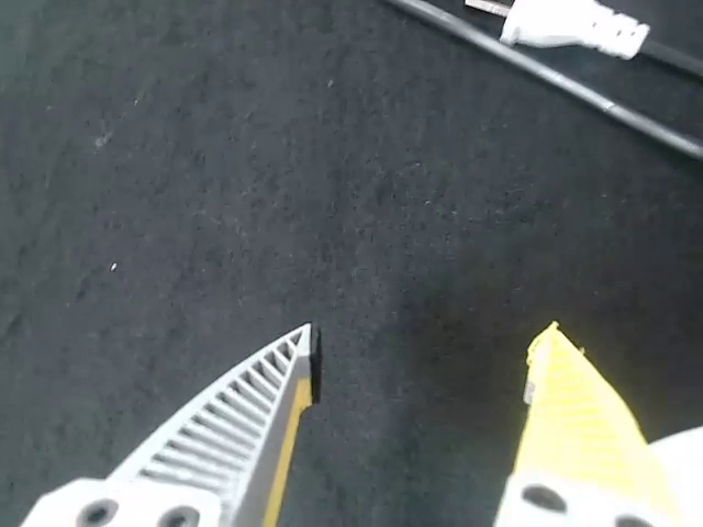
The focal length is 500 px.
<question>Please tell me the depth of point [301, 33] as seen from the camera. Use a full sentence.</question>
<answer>From the viewpoint of this photo, point [301, 33] is 184 mm away.</answer>
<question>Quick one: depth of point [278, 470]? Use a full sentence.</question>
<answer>As far as I can tell, point [278, 470] is 98 mm from the camera.</answer>
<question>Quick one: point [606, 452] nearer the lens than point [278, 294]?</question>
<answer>yes</answer>
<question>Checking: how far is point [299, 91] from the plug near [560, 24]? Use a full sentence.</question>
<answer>The vector from point [299, 91] to the plug near [560, 24] has a length of 87 mm.</answer>
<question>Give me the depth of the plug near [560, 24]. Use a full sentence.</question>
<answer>The plug near [560, 24] sits 154 mm from the camera.</answer>
